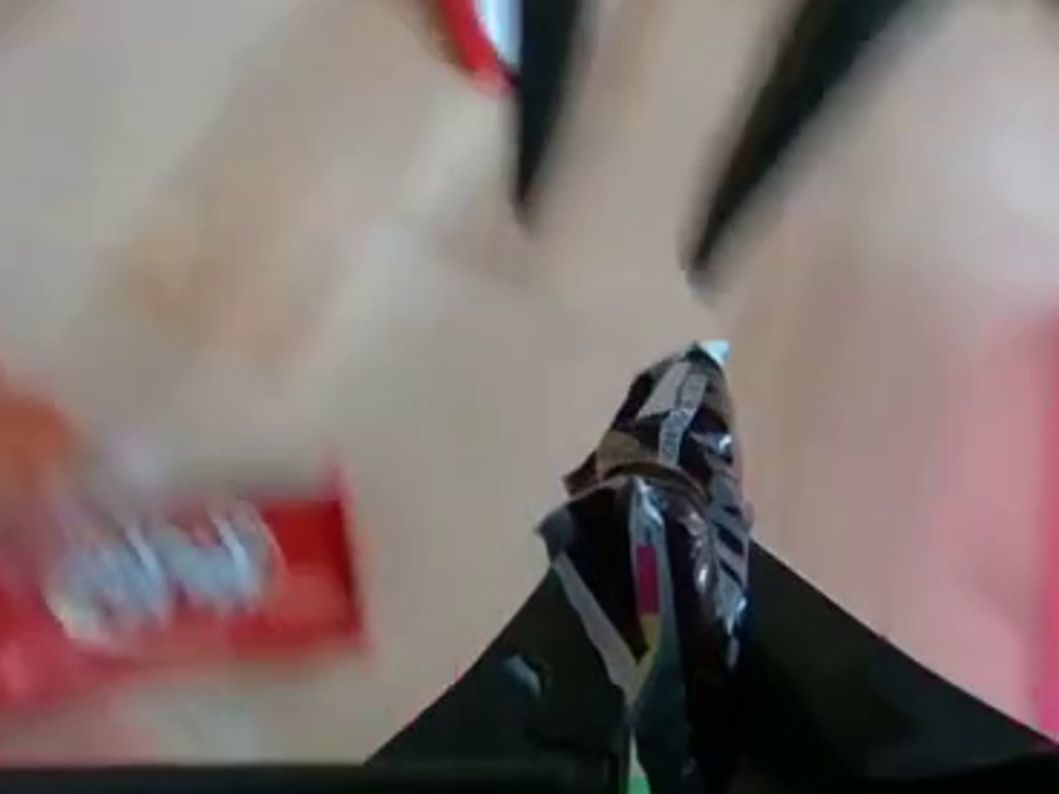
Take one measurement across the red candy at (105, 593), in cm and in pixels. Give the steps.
True span ~ 2.8 cm
Endpoints: (99, 514), (112, 681)
Span in the image = sqrt((112 - 99)**2 + (681 - 514)**2) = 168 px
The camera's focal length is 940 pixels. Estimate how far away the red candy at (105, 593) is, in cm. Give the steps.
Distance from the camera = focal length * true span / span in the image = 940 * 2.8 / 168 = 15.7 cm
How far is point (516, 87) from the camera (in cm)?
12.7
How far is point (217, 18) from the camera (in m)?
0.23
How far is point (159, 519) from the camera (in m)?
0.17
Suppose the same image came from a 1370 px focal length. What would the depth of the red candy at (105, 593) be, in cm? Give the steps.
Distance from the camera = focal length * true span / span in the image = 1370 * 2.8 / 168 = 22.8 cm
